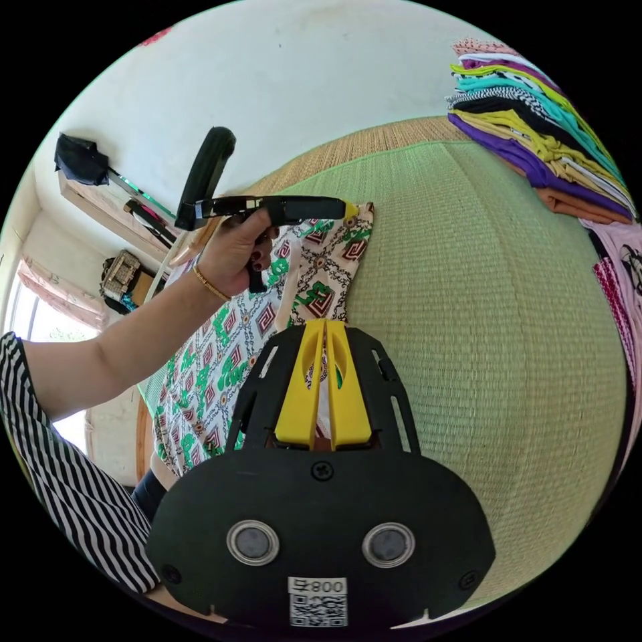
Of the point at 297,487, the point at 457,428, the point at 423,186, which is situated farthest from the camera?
the point at 423,186

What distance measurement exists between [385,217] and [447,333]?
0.554 feet

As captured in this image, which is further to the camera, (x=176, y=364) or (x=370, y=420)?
(x=176, y=364)

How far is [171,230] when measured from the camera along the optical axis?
33.79 inches

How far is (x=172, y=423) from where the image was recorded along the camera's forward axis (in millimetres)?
301

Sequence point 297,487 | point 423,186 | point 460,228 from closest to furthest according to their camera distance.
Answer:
point 297,487, point 460,228, point 423,186

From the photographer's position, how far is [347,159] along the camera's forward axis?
32.9 centimetres

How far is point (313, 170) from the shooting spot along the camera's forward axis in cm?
38.5

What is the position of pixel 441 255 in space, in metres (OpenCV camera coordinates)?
(0.118, -0.071, 0.158)

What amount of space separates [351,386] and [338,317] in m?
0.119

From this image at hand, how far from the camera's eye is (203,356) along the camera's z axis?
0.324 metres

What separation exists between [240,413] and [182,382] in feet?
1.327

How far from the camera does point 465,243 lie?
0.487 feet

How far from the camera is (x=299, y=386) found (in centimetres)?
7.6

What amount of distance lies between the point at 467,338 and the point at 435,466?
12.0cm

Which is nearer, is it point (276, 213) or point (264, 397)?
point (264, 397)

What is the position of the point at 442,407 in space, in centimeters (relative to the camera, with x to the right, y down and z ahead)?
(9.0, 6.1, 11.7)

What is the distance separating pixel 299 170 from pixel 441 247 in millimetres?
500

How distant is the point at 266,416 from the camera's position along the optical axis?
0.064m

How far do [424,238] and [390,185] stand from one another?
0.440 ft

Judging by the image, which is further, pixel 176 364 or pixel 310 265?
pixel 176 364

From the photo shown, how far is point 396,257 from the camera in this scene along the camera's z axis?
18.5 centimetres

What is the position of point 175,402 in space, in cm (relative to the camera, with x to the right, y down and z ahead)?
(-33.2, 17.1, 32.1)
